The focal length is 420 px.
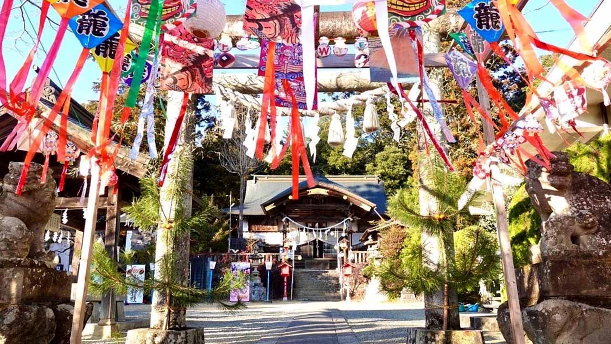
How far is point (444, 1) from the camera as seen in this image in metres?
3.11

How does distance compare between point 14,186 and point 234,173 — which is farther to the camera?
point 234,173

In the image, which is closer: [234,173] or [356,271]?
[356,271]

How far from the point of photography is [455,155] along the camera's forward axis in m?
15.8

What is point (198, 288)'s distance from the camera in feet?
14.3

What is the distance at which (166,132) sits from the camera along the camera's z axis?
4754mm

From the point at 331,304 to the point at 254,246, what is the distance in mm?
6068

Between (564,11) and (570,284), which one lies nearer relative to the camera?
(564,11)

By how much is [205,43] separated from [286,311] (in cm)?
896

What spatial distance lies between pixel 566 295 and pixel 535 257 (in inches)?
16.9

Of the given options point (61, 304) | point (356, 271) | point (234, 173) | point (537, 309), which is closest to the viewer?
point (537, 309)

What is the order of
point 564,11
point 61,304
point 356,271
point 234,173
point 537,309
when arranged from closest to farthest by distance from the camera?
point 564,11, point 537,309, point 61,304, point 356,271, point 234,173

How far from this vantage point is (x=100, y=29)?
320 centimetres

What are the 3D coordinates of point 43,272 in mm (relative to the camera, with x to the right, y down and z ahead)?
(-1983, 760, 3205)

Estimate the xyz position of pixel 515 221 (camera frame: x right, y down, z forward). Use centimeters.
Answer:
(359, 84, 725)

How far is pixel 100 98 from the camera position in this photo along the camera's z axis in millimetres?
3045

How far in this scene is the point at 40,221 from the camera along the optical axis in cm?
343

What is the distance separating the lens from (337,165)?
30.4 meters

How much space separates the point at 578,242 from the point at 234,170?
73.0 ft

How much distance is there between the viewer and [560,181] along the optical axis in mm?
3164

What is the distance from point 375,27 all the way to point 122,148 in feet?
15.9

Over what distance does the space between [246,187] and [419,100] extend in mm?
21681

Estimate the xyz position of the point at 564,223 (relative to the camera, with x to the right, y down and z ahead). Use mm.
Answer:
(1862, 369, 3049)
